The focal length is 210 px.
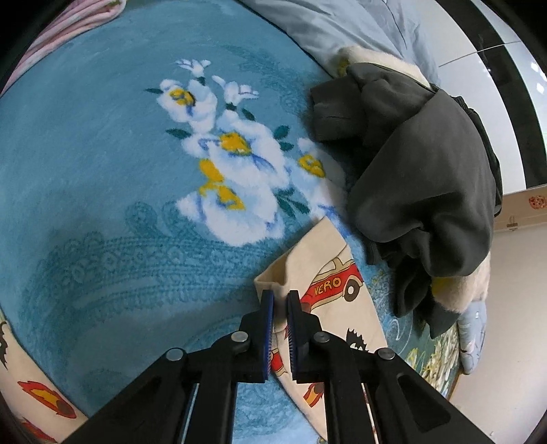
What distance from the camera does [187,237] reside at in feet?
0.465

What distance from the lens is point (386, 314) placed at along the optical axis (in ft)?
0.753

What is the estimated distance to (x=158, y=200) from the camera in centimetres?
13.5

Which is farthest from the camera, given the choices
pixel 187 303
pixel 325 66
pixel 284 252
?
pixel 325 66

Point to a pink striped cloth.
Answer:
(68, 24)

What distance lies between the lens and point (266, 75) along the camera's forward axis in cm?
20.0

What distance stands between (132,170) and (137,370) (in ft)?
0.481

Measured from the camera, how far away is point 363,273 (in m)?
0.211

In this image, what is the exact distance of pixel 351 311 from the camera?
18.0 cm

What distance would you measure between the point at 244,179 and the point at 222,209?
0.109 ft

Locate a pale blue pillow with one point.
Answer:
(342,24)

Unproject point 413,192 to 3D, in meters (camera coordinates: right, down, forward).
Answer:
(0.117, -0.038, 0.147)

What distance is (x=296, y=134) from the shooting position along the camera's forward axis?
0.204 metres

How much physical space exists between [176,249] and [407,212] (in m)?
0.191

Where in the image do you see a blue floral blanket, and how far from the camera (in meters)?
(102,164), 0.114 meters

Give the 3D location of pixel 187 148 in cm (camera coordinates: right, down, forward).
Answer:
(-7.0, -7.1, 15.0)

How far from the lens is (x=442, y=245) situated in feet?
0.499

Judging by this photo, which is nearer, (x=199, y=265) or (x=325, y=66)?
(x=199, y=265)

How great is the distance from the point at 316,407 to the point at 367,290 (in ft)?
0.440

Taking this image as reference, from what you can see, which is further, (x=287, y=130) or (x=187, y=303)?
(x=287, y=130)
